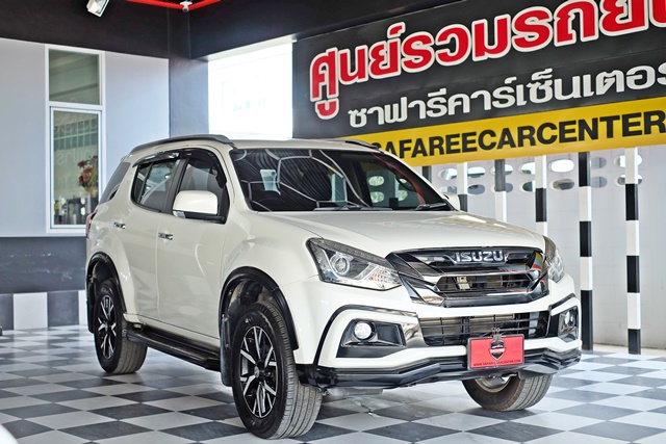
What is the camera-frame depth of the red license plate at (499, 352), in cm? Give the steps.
Edges: (467, 353), (524, 349)
Real size across the view ≈ 28.2 cm
Apparent size = √((524 − 467)² + (353 − 349)²) = 57 px
Focal length ≈ 980 px
Depth = focal length × real size ÷ apparent size = 980 × 28.2 ÷ 57 = 484.8 cm
